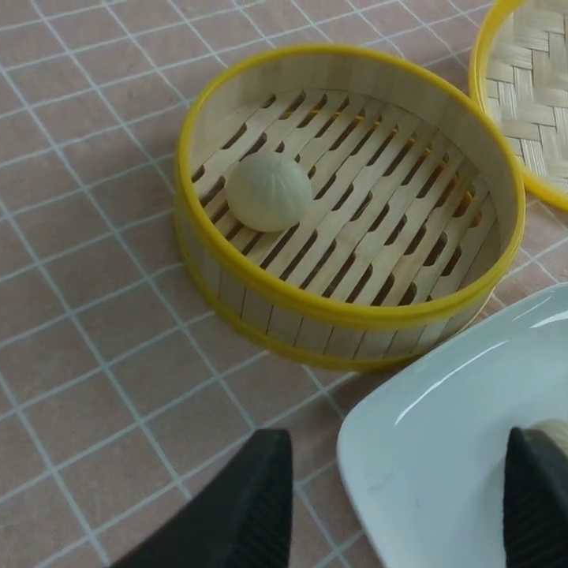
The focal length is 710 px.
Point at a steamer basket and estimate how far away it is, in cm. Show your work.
Location: (347, 290)
Opposite edges: (176, 200), (523, 214)
Size in pixels = sqrt((523 - 176)^2 + (214 - 200)^2) = 347 px
Real size: about 20.6 cm
Distance = focal length * real size / size in pixels = 710 * 20.6 / 347 = 42.1 cm
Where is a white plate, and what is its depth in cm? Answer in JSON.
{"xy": [512, 375], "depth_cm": 44.4}
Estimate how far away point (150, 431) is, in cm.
37.3
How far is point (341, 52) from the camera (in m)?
0.49
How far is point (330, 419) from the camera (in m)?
0.40
